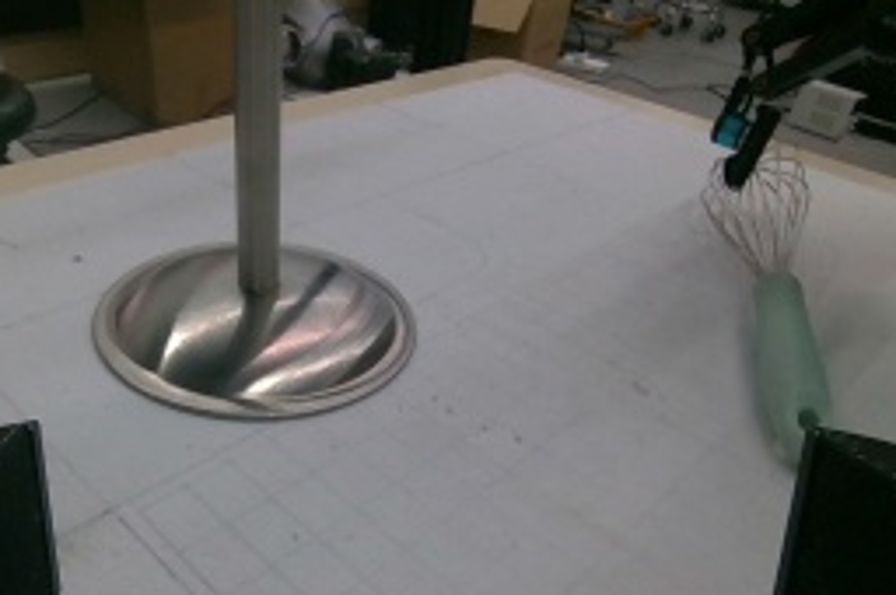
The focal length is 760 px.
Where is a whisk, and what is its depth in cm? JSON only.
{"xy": [757, 211], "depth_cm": 50.5}
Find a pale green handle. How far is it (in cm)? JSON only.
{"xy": [789, 362], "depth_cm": 32.7}
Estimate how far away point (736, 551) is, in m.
0.266
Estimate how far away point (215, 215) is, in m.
0.433
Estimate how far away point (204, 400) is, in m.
0.301
